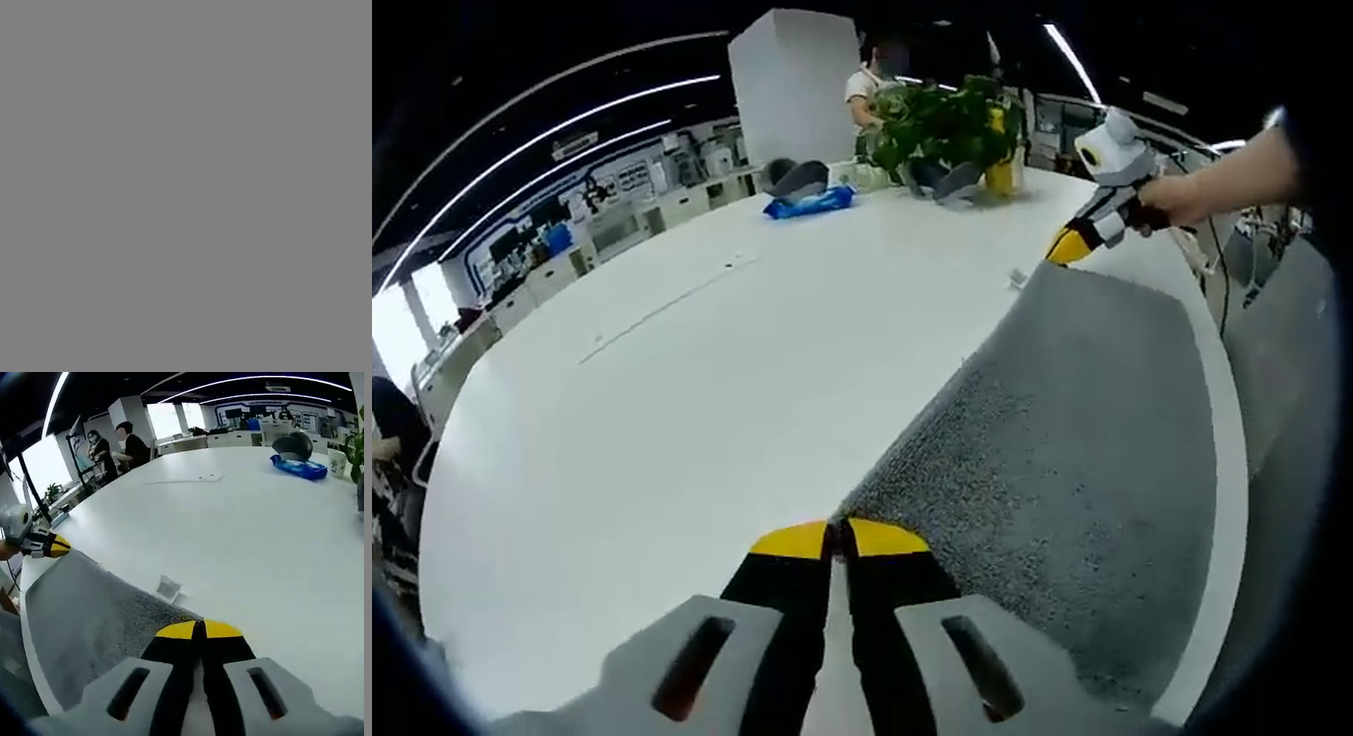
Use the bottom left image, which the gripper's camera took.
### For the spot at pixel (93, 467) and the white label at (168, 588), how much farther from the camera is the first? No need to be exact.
approximately 143 cm

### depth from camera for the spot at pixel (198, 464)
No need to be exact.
approximately 54 cm

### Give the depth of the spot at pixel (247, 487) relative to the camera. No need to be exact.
approximately 30 cm

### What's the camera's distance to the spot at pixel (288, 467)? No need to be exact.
approximately 31 cm

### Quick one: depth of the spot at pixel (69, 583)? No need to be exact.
approximately 21 cm

